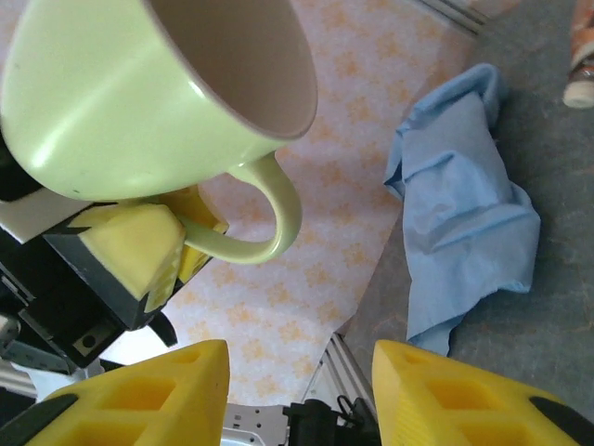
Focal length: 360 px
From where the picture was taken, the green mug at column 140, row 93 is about 0.095 m away.
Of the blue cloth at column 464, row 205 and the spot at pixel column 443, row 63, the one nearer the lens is the blue cloth at column 464, row 205.
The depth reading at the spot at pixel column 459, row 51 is 0.769 m.
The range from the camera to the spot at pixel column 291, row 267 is 0.788 m.
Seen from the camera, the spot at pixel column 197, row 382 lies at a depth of 0.068 m.
